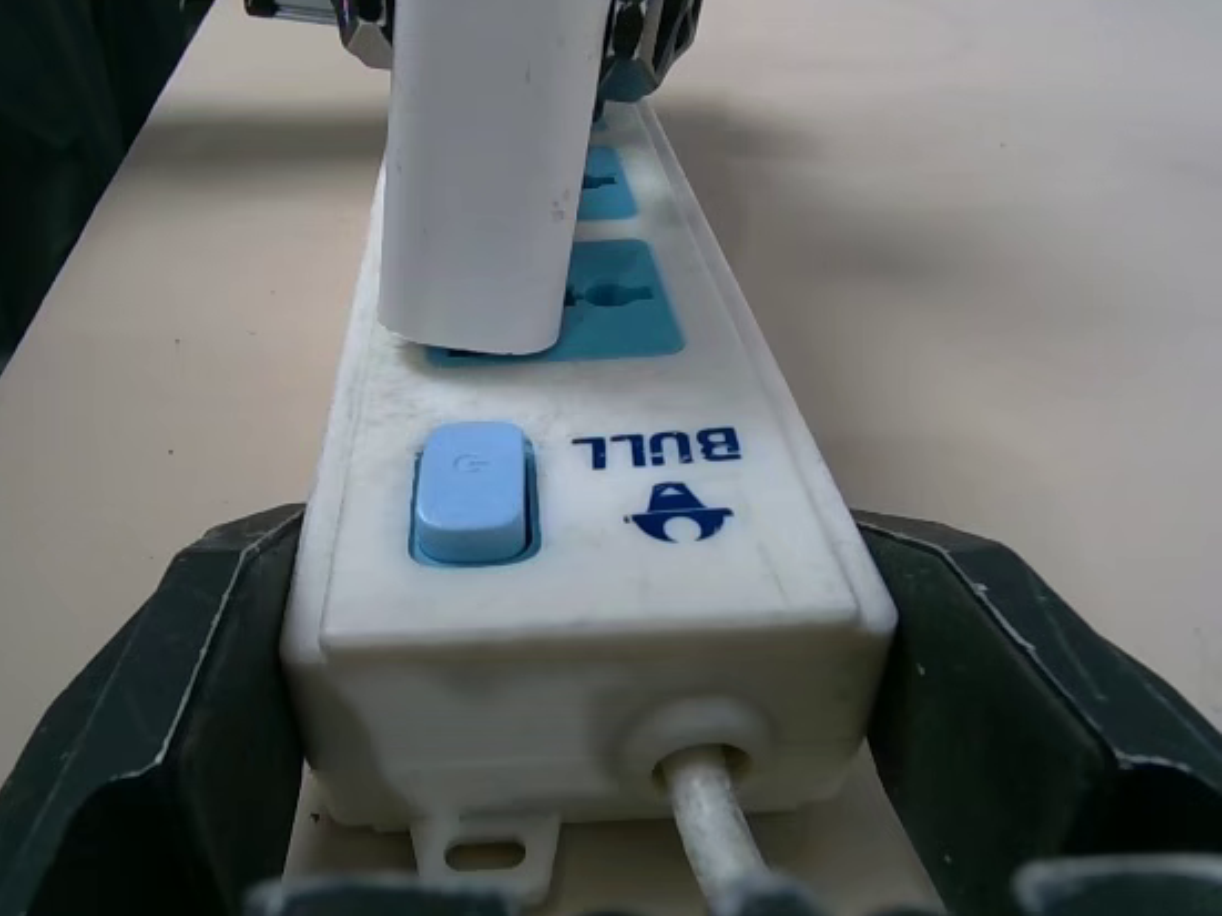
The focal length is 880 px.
Q: I'd like to know the width of the blue switch at (471, 495). (Unit: cm) Round it. Tell me briefly.
A: That'd be about 1 cm.
